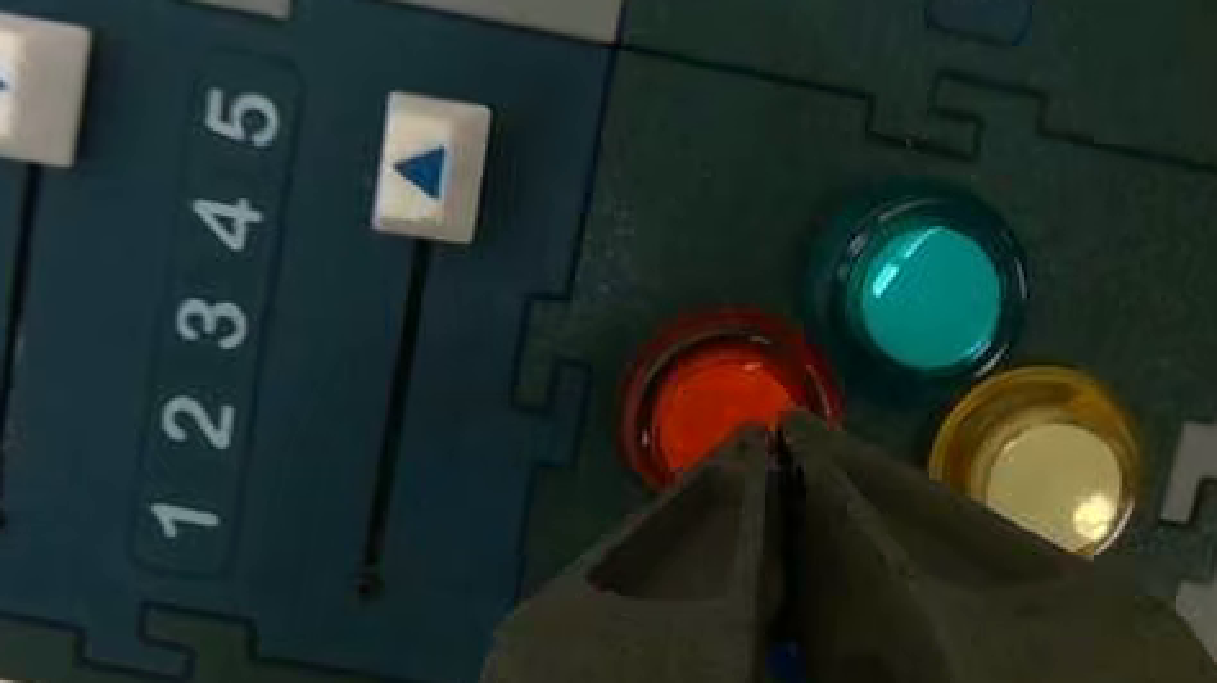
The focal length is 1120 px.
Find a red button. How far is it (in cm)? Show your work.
Position in the image: (709, 389)
Edge pixels: (619, 423), (812, 346)
Span in the image = sqrt((812 - 619)**2 + (423 - 346)**2) = 208 px
Real span ~ 3.0 cm
Depth = focal length * real span / span in the image = 1120 * 3.0 / 208 = 16.2 cm
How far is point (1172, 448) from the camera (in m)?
0.167
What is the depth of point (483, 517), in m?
0.164
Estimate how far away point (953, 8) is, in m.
0.158
